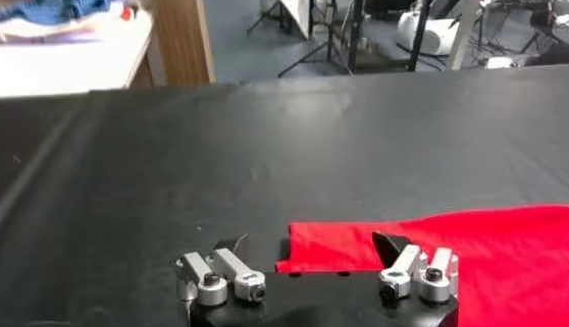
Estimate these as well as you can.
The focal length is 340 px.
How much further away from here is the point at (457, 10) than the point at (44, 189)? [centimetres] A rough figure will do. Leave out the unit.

227

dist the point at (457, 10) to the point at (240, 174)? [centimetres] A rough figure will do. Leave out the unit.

296

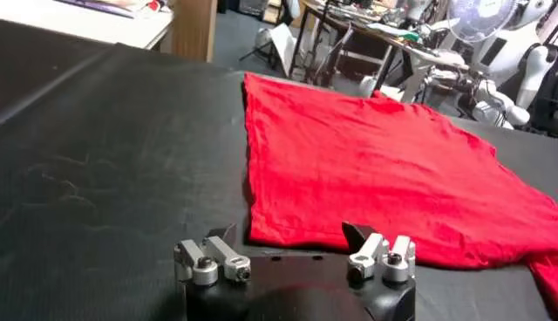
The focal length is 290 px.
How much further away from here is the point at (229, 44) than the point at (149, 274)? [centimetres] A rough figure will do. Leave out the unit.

345

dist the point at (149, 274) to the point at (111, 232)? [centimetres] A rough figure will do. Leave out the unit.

5

